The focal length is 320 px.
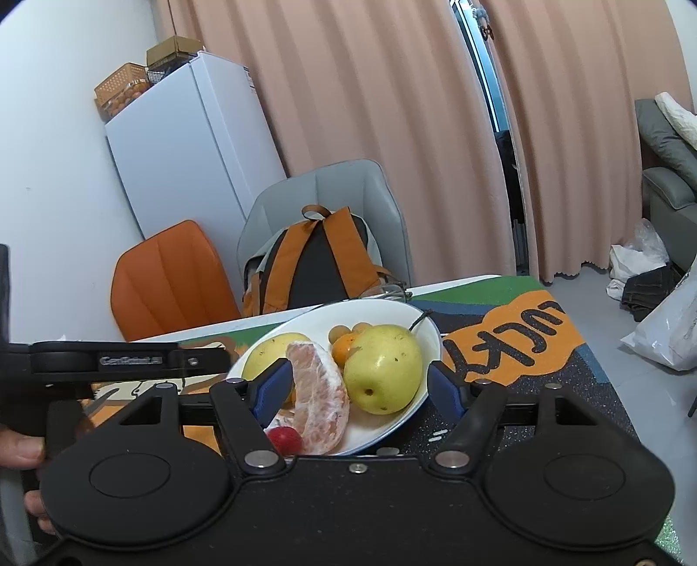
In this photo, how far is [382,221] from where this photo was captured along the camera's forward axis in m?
0.704

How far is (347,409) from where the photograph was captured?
0.715 feet

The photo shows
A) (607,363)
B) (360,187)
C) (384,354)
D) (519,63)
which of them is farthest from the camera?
(519,63)

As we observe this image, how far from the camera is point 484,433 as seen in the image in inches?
2.58

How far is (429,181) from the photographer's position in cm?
137.0

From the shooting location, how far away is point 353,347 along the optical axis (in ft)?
0.792

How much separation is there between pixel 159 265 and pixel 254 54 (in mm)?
1020

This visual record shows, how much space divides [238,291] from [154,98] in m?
0.801

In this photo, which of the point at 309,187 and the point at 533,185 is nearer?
the point at 309,187

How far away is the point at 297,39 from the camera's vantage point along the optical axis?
1120 millimetres

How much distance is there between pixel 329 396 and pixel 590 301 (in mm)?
1545

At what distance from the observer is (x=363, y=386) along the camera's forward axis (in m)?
0.221

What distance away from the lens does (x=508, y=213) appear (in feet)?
4.541

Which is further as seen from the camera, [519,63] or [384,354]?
[519,63]

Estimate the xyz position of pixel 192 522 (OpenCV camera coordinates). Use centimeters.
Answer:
(-2.6, 3.7, 3.6)

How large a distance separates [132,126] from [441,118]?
125.7 centimetres

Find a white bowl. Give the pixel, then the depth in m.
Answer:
(429,344), 0.263 m

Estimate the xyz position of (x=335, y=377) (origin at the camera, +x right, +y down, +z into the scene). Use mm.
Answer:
(-16, 63, 224)
